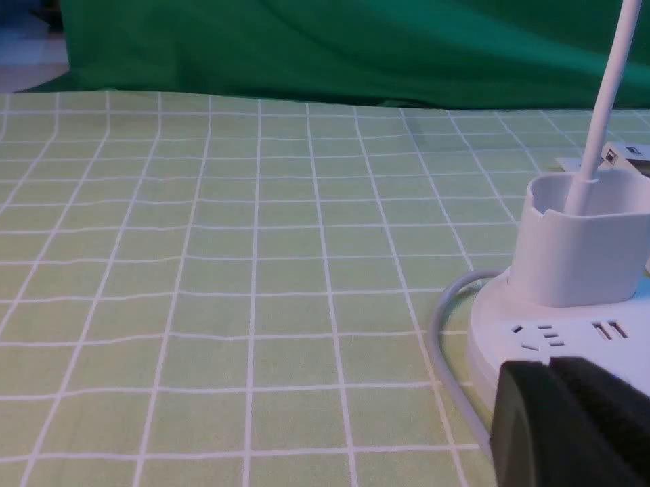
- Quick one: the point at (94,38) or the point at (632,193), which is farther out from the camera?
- The point at (94,38)
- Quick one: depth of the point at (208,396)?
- About 32.2 centimeters
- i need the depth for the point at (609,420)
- About 9.5 centimeters
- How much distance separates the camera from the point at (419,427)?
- About 30.4 centimeters
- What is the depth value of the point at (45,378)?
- About 33.2 centimeters
